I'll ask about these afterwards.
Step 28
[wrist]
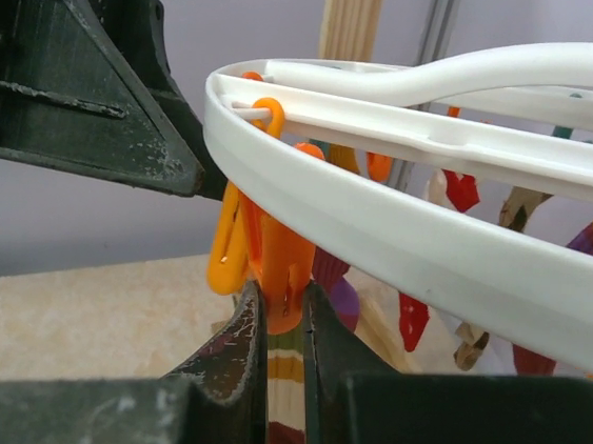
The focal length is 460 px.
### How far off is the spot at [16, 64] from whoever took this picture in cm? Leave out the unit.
16.1

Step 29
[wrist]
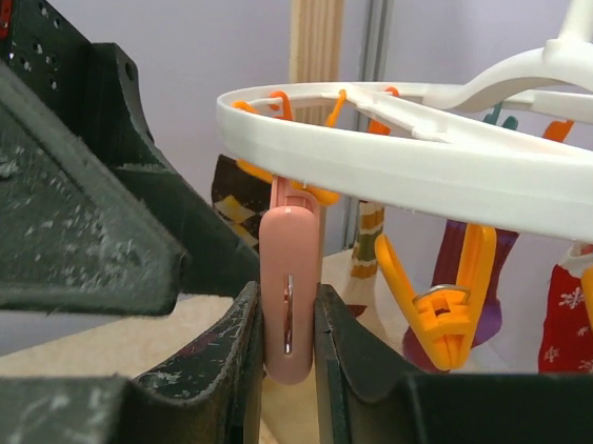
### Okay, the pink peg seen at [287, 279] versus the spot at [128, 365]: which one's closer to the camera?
pink peg seen at [287, 279]

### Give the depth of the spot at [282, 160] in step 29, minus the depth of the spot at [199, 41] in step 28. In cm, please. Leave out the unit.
-48.2

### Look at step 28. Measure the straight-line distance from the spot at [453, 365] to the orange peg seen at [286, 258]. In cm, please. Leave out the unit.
59.1

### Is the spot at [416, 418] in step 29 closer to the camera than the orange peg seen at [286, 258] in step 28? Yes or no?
Yes.

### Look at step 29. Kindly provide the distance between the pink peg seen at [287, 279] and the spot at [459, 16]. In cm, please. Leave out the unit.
58.9

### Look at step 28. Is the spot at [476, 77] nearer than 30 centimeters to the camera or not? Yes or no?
Yes.

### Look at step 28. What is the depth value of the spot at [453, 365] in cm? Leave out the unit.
64.5

